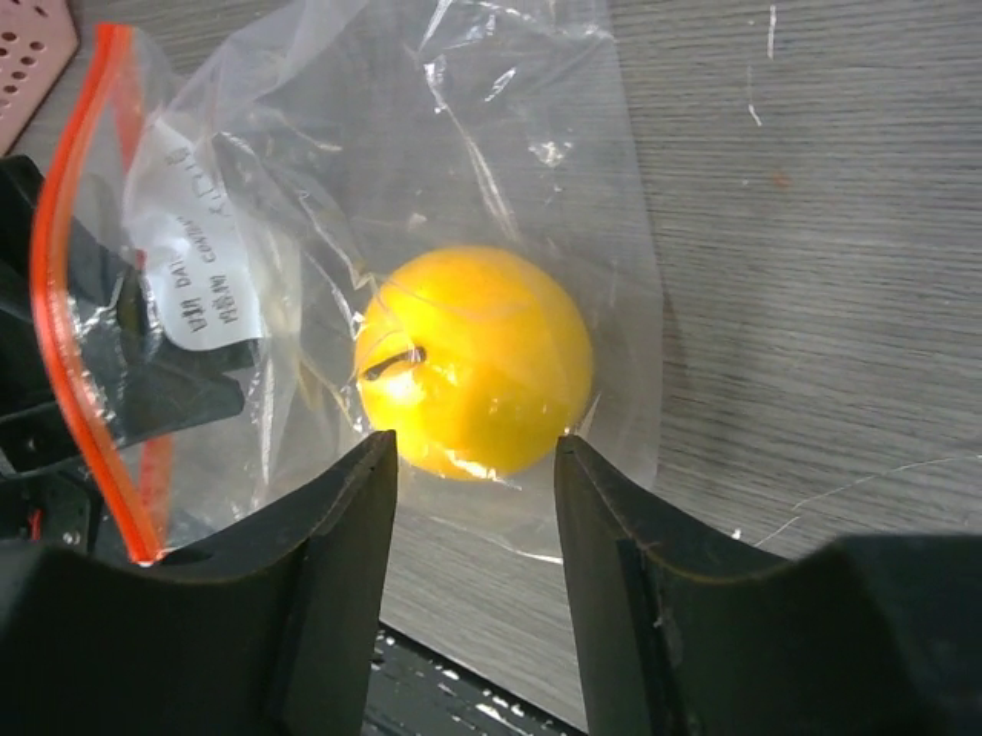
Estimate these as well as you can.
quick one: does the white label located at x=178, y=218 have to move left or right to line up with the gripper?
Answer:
right
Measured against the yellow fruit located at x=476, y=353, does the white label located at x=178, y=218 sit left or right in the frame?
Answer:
left
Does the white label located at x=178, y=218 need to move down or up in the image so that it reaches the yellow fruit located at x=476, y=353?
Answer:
down
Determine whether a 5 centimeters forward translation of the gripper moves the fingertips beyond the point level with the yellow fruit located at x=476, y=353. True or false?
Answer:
True.
